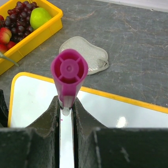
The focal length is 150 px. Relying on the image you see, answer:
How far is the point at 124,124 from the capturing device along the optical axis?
191 mm

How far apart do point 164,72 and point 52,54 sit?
317 millimetres

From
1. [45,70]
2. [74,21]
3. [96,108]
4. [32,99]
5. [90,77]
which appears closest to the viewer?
[96,108]

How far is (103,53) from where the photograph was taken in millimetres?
435

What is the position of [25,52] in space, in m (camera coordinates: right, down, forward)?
(-0.191, -0.103, 0.486)

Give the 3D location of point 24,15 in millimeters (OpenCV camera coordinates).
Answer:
(-209, -241, 516)

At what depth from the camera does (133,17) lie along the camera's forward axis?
1.649ft

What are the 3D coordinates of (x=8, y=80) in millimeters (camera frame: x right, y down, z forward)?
(-236, -10, 463)

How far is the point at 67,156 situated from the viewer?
0.705ft

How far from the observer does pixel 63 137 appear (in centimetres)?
21.3

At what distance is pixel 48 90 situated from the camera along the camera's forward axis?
22.9cm

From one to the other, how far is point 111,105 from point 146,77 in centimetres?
24.2

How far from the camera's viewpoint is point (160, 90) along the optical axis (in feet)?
1.249

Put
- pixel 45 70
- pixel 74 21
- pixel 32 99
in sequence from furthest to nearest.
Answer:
pixel 74 21 > pixel 45 70 > pixel 32 99

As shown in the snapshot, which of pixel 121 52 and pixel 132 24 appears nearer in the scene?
pixel 121 52

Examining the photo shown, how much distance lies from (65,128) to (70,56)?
0.562 ft

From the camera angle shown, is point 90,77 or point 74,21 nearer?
point 90,77

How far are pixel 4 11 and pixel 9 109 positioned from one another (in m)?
0.480

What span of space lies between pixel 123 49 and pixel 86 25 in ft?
0.518

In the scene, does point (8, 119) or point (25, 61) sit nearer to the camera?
point (8, 119)

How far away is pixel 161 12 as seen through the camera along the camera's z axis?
49.3 centimetres

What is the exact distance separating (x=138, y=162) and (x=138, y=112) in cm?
16.7

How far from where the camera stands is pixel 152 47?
1.443 ft
